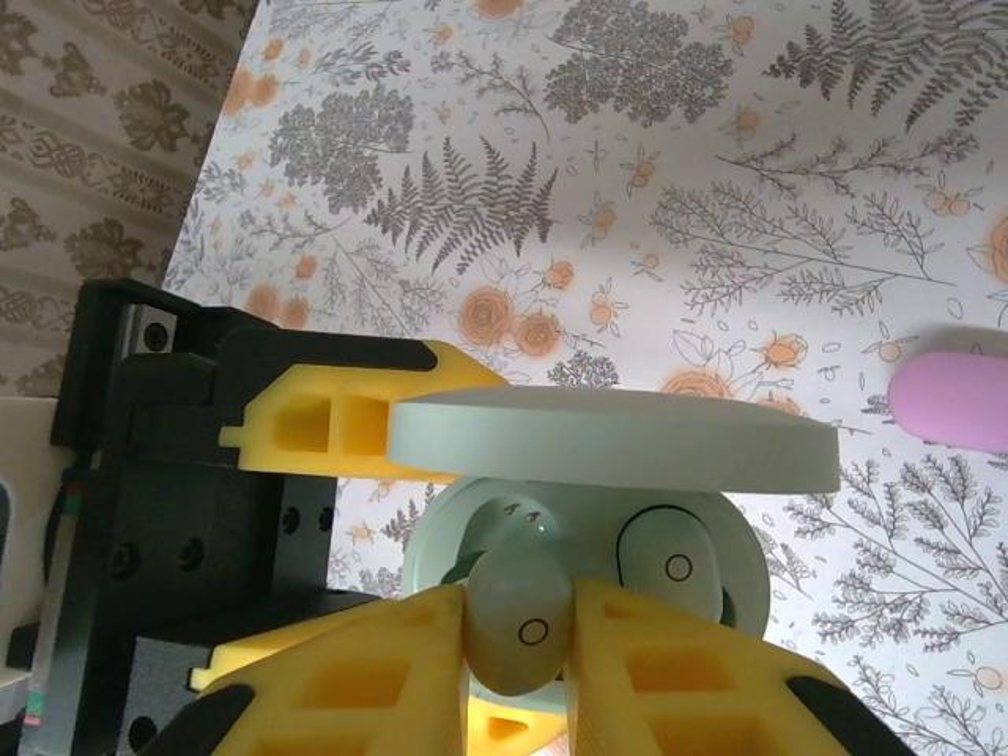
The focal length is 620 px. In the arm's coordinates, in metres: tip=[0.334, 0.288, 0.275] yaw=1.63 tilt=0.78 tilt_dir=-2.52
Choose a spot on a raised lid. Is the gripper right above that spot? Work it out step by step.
Raised lid: at (615, 440)
Spot straight below the gripper: (516, 611)
Offset right in the picture ≈ 0.024 m
Offset up in the picture ≈ 0.023 m
Picture right, in the arm's axes = (cos(yaw), sin(yaw)) = (cos(1.63), sin(1.63)) = (-0.059, 0.998)
Picture up, in the arm's axes = (-sin(yaw), cos(yaw)) = (-0.998, -0.059)
Move = offset right * picture right + offset up * picture up = 0.024 * (-0.059, 0.998) + 0.023 * (-0.998, -0.059) = (-0.024, 0.023) m
Target = tip + move = (0.334, 0.288) + (-0.024, 0.023) = (0.310, 0.311) m
Length of the move = sqrt((-0.024)^2 + 0.023^2) = 0.033 m
Lined up (within 0.02 m)? 0.033 >= 0.02, so no
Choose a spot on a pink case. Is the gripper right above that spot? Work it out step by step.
Pink case: at (950, 402)
Spot straight below the gripper: (516, 611)
Offset right in the picture ≈ 0.093 m
Offset up in the picture ≈ 0.057 m
Picture right, in the arm's axes = (cos(yaw), sin(yaw)) = (cos(1.63), sin(1.63)) = (-0.059, 0.998)
Picture up, in the arm's axes = (-sin(yaw), cos(yaw)) = (-0.998, -0.059)
Move = offset right * picture right + offset up * picture up = 0.093 * (-0.059, 0.998) + 0.057 * (-0.998, -0.059) = (-0.062, 0.089) m
Target = tip + move = (0.334, 0.288) + (-0.062, 0.089) = (0.272, 0.377) m
Length of the move = sqrt((-0.062)^2 + 0.089^2) = 0.108 m
Lined up (within 0.02 m)? 0.108 >= 0.02, so no
